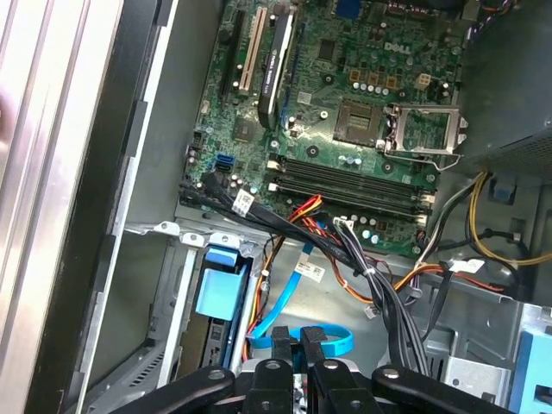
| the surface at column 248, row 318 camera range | 21 cm. |
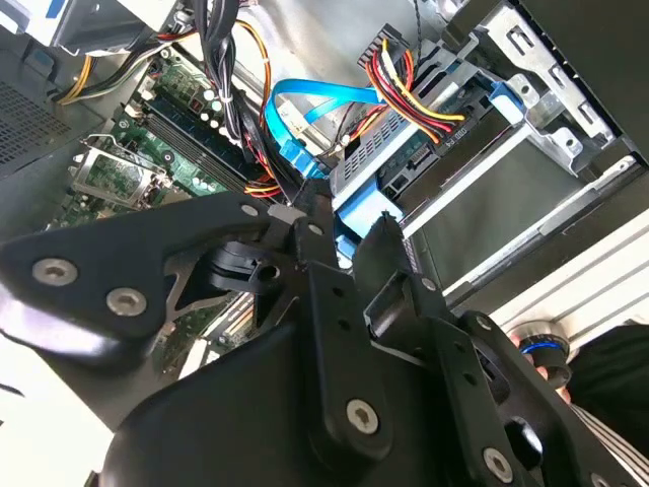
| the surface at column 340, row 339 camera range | 8 cm. |
